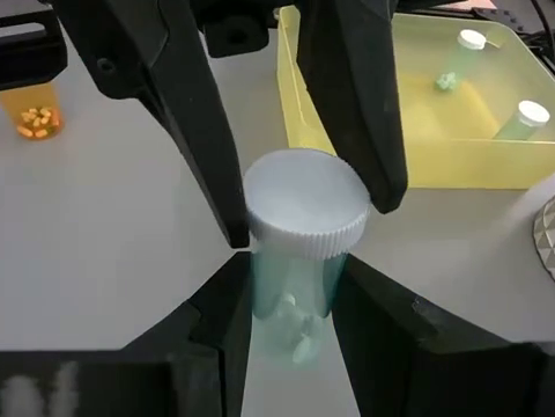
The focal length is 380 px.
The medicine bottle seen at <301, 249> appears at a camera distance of 69 mm.
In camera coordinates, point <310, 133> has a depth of 271 mm.
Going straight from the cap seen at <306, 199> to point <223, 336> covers 29 mm.
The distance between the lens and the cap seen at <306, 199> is 72 mm.
